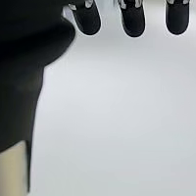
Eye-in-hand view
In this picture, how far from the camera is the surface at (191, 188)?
Around 89.4 cm.

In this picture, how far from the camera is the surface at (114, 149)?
Around 102.0 cm.

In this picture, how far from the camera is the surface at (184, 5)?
Around 18.3 cm.

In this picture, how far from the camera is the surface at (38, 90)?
Around 7.1 cm.

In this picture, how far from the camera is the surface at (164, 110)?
Around 112.1 cm.

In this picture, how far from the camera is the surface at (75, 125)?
Around 110.2 cm.

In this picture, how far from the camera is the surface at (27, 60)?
Around 5.9 cm.

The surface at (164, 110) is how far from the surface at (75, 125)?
Around 31.8 cm.

